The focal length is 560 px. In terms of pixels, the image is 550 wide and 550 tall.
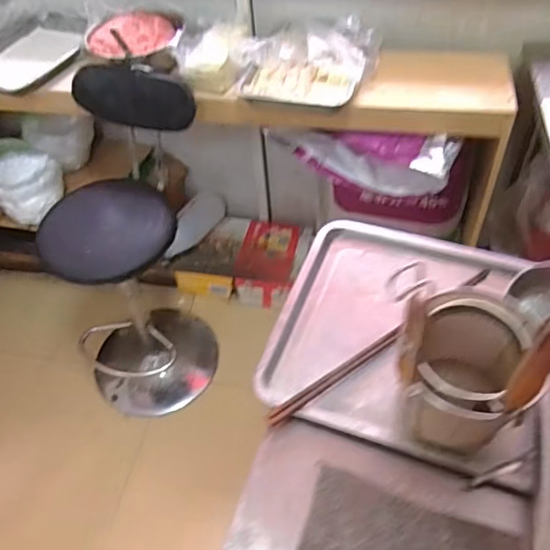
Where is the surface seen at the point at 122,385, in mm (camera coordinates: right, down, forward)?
(-439, 318, 1614)

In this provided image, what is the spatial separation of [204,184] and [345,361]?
1.096 meters

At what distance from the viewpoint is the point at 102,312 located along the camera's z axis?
1739mm

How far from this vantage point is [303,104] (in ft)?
4.064

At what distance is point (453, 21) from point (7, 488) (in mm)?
1577

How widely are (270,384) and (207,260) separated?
3.530ft

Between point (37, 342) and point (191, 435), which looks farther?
point (37, 342)

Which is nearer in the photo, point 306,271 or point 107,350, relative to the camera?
point 306,271

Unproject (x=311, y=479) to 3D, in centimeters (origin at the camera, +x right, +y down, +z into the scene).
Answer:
(4.3, 24.2, 66.2)

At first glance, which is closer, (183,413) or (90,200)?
(90,200)

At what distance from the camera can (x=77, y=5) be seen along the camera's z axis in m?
1.421

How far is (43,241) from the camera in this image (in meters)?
1.209

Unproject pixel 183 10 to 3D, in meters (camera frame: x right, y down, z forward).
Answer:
(-0.219, -0.630, 1.337)

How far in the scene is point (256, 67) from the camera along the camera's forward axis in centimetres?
125.2

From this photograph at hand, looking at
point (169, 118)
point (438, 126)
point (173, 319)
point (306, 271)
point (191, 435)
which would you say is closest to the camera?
point (306, 271)

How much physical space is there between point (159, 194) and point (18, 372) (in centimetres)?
73.9

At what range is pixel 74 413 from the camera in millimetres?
1544

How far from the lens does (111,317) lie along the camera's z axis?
1.742 metres

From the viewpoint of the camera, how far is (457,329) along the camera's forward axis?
0.642 m

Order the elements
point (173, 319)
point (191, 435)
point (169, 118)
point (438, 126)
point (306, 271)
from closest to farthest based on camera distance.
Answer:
1. point (306, 271)
2. point (438, 126)
3. point (169, 118)
4. point (191, 435)
5. point (173, 319)

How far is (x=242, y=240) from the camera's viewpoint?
5.857ft

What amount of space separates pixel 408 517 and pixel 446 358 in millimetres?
185

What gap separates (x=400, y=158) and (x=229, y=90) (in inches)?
16.22
